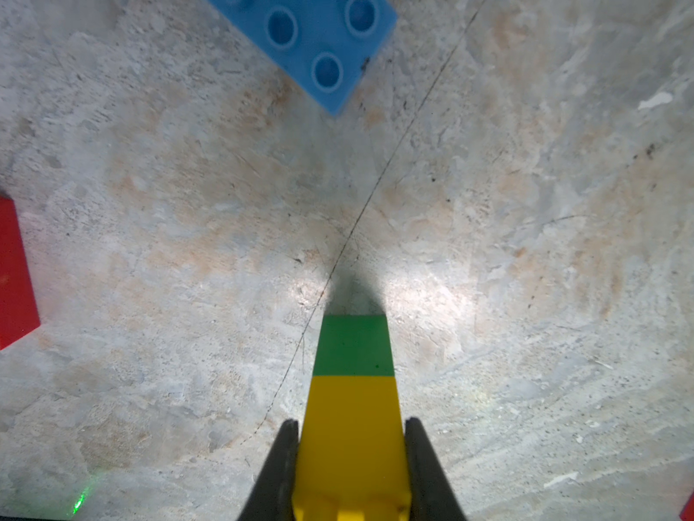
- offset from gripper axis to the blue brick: 1.0cm left, 10.4cm up.
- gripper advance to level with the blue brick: 4.4cm.
